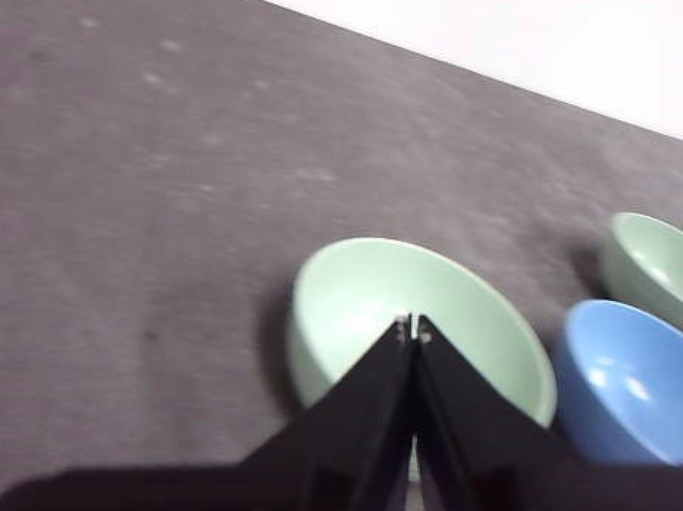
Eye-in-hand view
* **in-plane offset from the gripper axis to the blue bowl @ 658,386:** 164 millimetres to the right and 198 millimetres down.
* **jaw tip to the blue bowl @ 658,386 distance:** 365 millimetres.
